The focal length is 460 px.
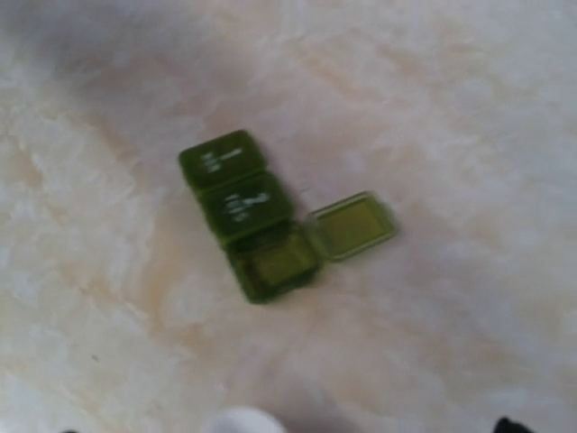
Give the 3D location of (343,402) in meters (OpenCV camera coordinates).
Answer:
(0.027, 0.085, 0.201)

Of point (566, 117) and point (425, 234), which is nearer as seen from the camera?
point (425, 234)

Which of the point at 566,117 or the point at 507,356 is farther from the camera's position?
the point at 566,117

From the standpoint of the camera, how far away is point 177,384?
0.199 m

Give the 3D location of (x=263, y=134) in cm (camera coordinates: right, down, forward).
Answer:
(-1.2, -4.9, 27.1)

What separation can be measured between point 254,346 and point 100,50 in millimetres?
227

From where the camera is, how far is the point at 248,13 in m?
0.326

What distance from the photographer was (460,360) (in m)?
0.214

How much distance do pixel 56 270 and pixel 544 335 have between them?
259 mm

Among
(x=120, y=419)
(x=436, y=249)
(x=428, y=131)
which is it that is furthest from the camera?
(x=428, y=131)

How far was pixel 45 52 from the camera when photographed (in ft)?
0.966

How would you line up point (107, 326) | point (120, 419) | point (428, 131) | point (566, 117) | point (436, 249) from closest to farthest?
point (120, 419) < point (107, 326) < point (436, 249) < point (428, 131) < point (566, 117)

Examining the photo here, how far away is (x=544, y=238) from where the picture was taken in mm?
252

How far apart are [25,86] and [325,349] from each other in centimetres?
25.3

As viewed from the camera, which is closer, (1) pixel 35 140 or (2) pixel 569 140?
(1) pixel 35 140

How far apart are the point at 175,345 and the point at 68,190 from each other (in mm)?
107

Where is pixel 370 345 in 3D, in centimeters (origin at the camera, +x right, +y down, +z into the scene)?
(4.2, 6.2, 21.5)

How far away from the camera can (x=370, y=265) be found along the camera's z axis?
0.235 metres

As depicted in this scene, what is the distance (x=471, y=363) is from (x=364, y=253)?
7.8 centimetres

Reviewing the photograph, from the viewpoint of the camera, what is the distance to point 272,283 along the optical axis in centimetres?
20.6

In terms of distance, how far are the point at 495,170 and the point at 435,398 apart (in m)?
0.147

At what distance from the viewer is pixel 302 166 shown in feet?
0.860

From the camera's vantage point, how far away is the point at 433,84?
1.003 feet
